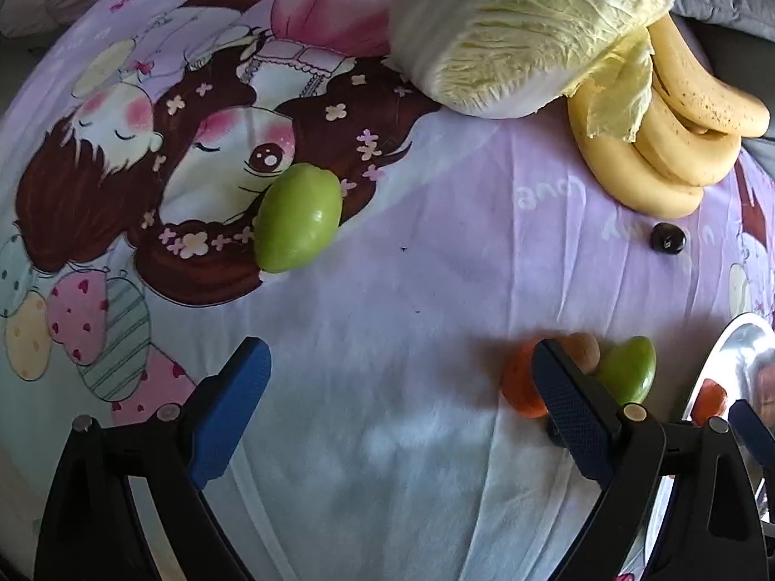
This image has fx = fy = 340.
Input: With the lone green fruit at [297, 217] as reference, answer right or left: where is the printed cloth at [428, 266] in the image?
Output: right
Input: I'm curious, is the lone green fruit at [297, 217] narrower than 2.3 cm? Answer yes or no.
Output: no
